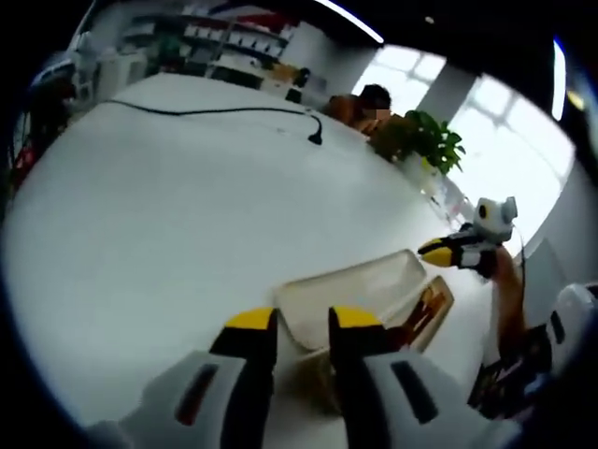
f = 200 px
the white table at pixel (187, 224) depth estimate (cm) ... 14
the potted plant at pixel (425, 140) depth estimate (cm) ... 75
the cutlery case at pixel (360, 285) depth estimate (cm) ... 18
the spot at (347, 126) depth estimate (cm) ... 114
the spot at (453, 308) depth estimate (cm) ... 24
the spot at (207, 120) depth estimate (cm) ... 29
